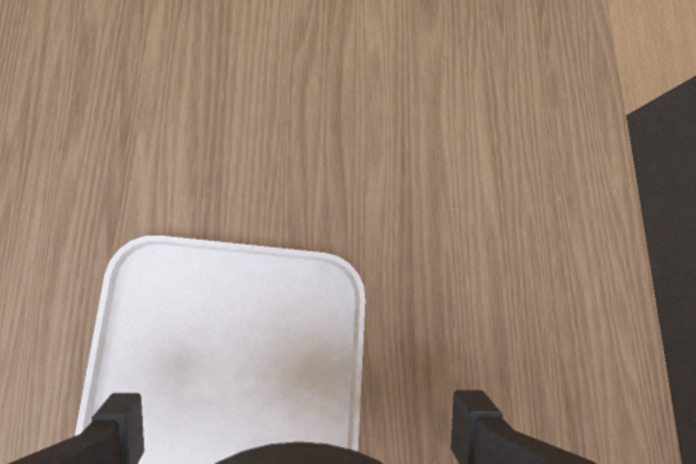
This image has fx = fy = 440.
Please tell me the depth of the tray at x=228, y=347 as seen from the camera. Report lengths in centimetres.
20.6

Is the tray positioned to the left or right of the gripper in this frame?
left

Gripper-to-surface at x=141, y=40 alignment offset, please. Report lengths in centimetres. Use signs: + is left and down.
8.4, -15.3

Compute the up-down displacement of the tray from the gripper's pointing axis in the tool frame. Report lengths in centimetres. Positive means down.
-0.2

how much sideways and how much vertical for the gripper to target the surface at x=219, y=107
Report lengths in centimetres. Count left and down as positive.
4.1, -11.7

